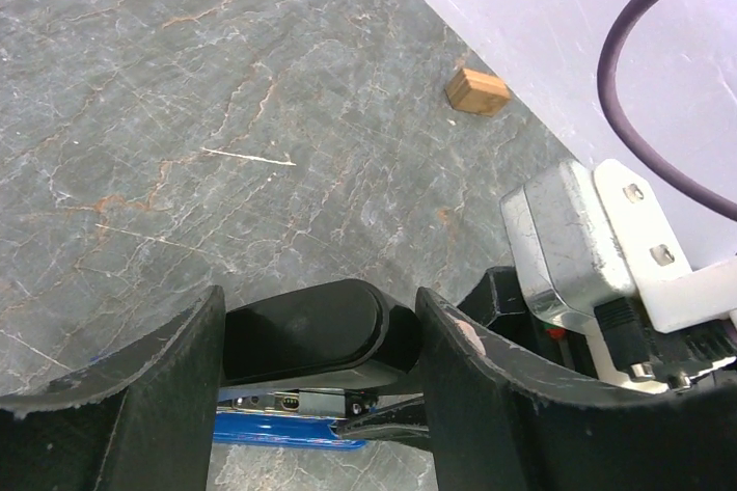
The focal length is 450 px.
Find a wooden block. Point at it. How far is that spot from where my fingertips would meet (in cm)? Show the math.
Where the fingertips would meet: at (324, 299), depth ≈ 14.9 cm
Wooden block: at (476, 91), depth ≈ 45.0 cm
Forward = object depth − fingertip depth = 45.0 − 14.9 = 30.1 cm
Right of the fingertips ≈ 15.0 cm
Down from the fingertips ≈ -17.1 cm
Straight-line distance = √(forward² + right² + down²) = √(30.1² + 15.0² + (-17.1)²) = 37.7 cm
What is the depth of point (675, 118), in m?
0.487
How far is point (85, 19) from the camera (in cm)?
31.4
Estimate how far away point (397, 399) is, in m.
0.246
